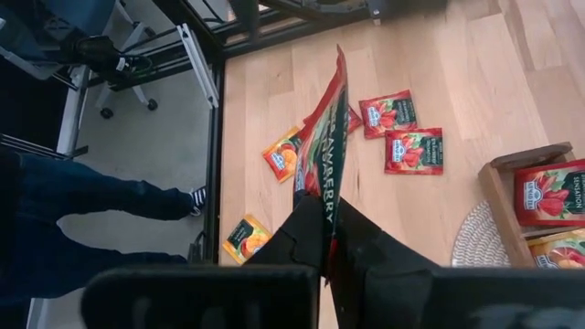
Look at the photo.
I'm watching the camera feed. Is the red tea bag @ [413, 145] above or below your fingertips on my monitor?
above
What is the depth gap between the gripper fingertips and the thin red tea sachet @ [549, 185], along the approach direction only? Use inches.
approximately 7.4 in
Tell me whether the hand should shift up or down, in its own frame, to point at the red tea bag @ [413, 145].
down
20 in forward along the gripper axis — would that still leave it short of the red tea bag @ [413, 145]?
no
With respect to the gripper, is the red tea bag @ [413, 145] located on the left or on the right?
right
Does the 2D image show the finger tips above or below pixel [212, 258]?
above
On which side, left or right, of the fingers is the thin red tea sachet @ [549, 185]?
right
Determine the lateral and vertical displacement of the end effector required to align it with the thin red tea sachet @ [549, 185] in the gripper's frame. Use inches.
right: 10.4 in, down: 3.0 in
